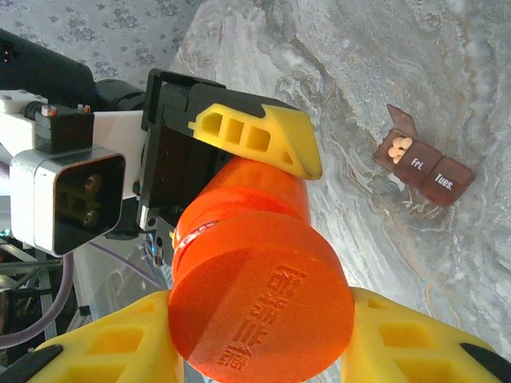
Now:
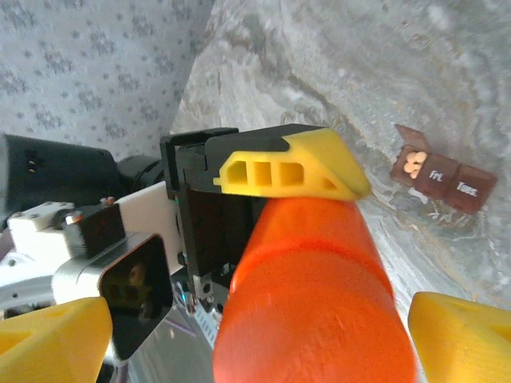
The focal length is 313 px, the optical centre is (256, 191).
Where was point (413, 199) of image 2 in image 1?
[391, 184]
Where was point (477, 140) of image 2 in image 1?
[464, 135]
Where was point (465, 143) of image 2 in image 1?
[452, 135]
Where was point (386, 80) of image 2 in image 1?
[388, 59]
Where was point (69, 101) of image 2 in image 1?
[58, 27]
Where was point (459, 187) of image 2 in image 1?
[437, 179]
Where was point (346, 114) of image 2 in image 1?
[342, 88]
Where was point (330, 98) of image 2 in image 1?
[330, 69]
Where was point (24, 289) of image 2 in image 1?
out of view
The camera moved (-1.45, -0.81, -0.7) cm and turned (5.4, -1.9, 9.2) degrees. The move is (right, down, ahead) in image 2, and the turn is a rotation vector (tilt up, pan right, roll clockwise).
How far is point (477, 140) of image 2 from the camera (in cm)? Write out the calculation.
Match in image 1: (464, 135)
Lens distortion: small
With the camera's turn undone = (464, 135) rotated by (-5.4, 1.9, -9.2) degrees = (466, 131)
Shift in x = 466 - 477 = -11 px
Pixels from centre = 466 - 256 = 210 px
Depth = (focal length · move right - pixels from centre · move ahead) / shift = (313 · (-1.45) - 210 · (-0.7)) / (-11) = (-453.85 - (-147)) / (-11) = -306.85 / (-11) = 27.9 cm
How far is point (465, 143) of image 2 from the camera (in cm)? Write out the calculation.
Match in image 1: (452, 135)
Lens distortion: small
With the camera's turn undone = (452, 135) rotated by (-5.4, 1.9, -9.2) degrees = (454, 133)
Shift in x = 454 - 465 = -11 px
Pixels from centre = 454 - 256 = 198 px
Depth = (focal length · move right - pixels from centre · move ahead) / shift = (313 · (-1.45) - 198 · (-0.7)) / (-11) = (-453.85 - (-138.6)) / (-11) = -315.25 / (-11) = 28.7 cm
